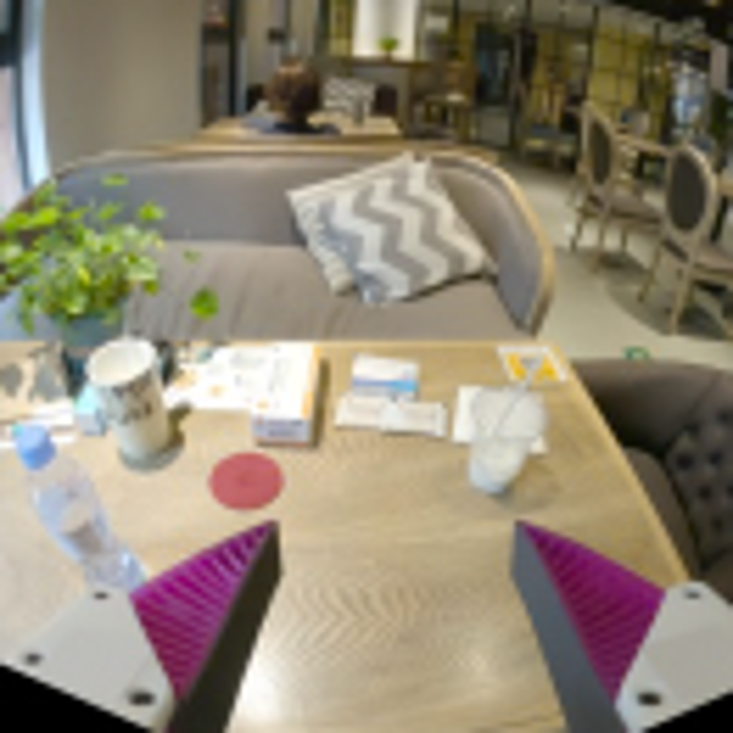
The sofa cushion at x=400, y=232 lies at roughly 53.4 inches from the camera.
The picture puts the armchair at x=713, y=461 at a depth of 31.7 inches.
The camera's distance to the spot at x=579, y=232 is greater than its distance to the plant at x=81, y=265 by 100.4 inches.
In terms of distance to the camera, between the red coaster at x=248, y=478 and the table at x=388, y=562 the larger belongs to the red coaster.
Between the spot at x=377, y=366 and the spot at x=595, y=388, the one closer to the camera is the spot at x=377, y=366.
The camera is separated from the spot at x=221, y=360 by 29.8 inches.
